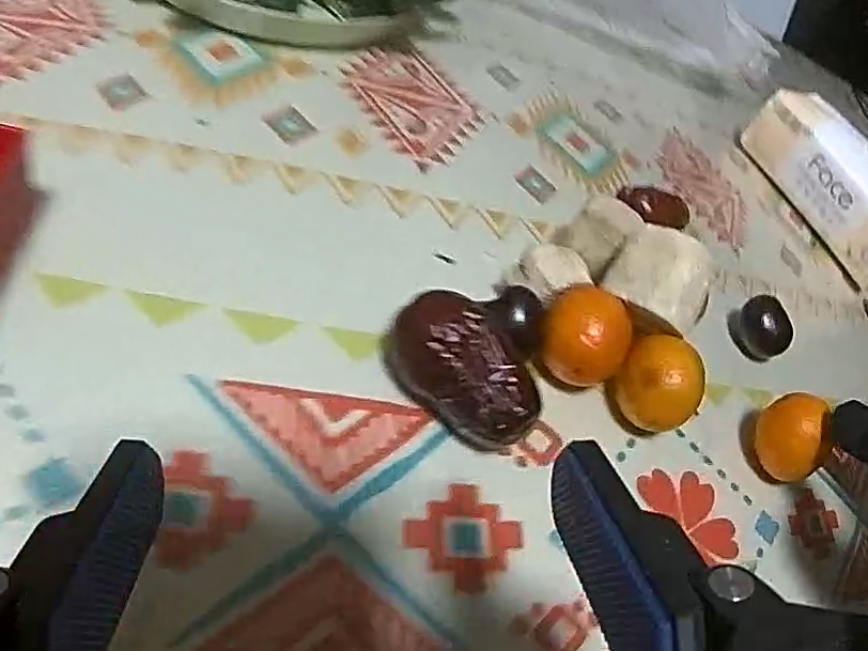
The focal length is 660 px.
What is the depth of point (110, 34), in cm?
27.1
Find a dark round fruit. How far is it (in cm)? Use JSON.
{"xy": [762, 331], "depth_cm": 25.0}
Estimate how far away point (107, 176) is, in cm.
21.8
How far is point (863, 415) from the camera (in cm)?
17.9
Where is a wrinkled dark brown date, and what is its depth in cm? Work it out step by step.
Location: (447, 356)
Edge pixels: (408, 304), (513, 442)
Apparent size = sqrt((513 - 408)^2 + (442 - 304)^2) = 173 px
Physical size ≈ 4.9 cm
Distance = focal length * physical size / apparent size = 660 * 4.9 / 173 = 18.7 cm
